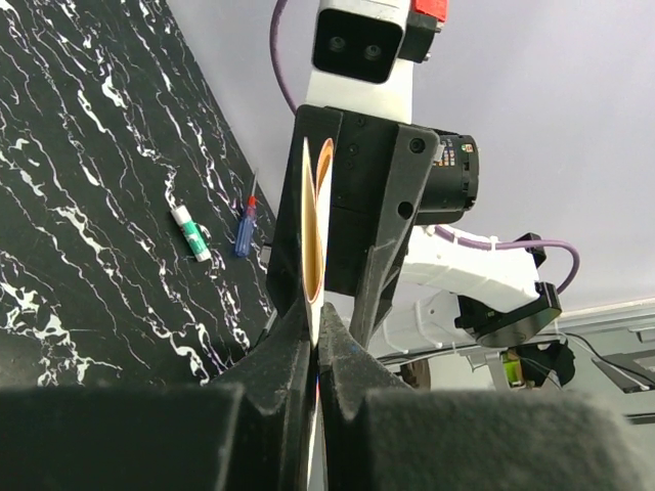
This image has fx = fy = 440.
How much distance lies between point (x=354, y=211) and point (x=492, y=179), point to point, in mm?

~618 mm

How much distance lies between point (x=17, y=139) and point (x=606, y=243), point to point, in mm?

~890 mm

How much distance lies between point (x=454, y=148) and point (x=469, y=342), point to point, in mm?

~306 mm

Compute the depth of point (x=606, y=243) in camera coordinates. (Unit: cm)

~79.5 cm

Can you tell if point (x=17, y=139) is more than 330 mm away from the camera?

Yes

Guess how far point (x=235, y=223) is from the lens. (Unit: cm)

~74.4 cm

